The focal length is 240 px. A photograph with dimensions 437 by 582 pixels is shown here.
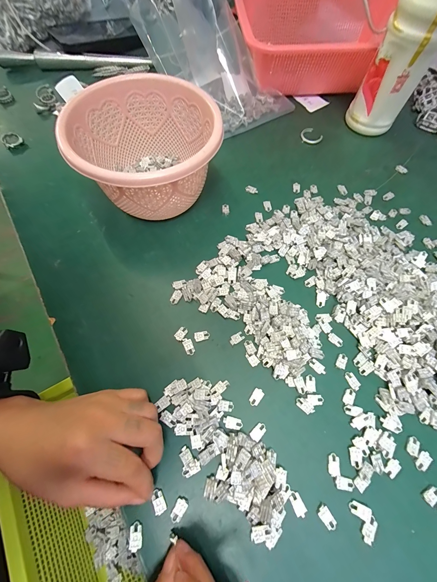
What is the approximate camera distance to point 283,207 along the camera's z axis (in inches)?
11.88

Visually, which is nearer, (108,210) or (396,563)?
(396,563)

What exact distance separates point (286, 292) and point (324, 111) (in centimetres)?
33.1

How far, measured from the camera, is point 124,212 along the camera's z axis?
0.928 ft

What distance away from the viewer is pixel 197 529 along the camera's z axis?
0.179 metres

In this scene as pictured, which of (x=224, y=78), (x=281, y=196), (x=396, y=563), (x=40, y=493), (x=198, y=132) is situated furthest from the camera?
(x=224, y=78)

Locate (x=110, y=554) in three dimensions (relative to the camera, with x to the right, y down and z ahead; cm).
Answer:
(-10.9, 26.7, 24.7)

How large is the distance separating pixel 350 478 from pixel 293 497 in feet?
0.158

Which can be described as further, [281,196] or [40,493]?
[281,196]

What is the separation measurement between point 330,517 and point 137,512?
143 millimetres

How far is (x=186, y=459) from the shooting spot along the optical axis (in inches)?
7.56

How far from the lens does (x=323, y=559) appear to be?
173 mm

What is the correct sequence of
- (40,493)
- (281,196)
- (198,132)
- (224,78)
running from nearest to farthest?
(40,493) < (198,132) < (281,196) < (224,78)

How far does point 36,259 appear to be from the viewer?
262 mm

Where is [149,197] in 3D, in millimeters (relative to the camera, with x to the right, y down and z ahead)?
(-65, -88, 230)

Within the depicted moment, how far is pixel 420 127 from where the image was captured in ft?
1.210

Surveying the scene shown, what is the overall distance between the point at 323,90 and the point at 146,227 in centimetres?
37.0

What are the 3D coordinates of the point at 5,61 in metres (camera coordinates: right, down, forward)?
(-0.335, -0.361, 0.384)

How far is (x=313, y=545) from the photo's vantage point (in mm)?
175

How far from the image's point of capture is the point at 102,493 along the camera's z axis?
165 mm

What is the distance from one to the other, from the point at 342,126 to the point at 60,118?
374 mm

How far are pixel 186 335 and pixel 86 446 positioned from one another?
4.39 inches

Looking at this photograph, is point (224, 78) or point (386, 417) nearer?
point (386, 417)
